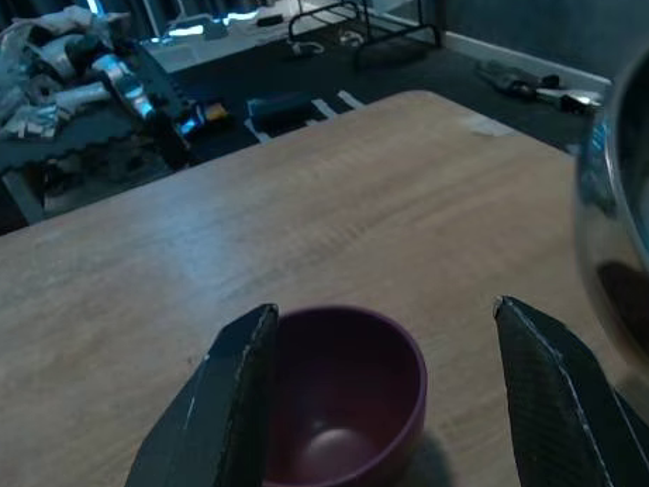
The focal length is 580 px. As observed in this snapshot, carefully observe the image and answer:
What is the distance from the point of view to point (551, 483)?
78mm

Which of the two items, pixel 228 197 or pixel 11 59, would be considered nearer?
pixel 228 197

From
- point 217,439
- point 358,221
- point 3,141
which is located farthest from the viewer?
point 3,141

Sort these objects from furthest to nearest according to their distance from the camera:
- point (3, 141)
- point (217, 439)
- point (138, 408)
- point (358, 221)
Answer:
point (3, 141)
point (358, 221)
point (138, 408)
point (217, 439)

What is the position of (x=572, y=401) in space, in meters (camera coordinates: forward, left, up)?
(0.075, -0.033, -0.021)

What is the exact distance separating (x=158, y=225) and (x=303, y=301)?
189 mm

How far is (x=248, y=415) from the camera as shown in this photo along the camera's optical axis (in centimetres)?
7.9

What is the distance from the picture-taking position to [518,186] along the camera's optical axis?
454 mm

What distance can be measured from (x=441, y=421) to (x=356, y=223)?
0.201 meters

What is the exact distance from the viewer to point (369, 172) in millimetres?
518

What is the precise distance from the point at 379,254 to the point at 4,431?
0.862ft

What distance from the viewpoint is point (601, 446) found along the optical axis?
0.069 meters

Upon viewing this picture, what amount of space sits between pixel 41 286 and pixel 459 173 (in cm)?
35.5

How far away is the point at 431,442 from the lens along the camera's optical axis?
282 mm

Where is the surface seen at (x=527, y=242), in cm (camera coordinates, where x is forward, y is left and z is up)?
(39.5, -14.0, 0.0)

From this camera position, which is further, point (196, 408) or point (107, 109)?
point (107, 109)

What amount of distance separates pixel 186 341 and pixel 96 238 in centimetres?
18.7

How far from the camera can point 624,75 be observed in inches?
7.75

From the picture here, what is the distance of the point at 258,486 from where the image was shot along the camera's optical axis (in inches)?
3.24

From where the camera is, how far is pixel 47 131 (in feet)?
5.342

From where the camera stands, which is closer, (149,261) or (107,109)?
(149,261)

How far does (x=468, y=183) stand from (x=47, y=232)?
1.265ft

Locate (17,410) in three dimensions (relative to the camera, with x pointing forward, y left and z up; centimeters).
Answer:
(36.0, 18.9, -10.3)
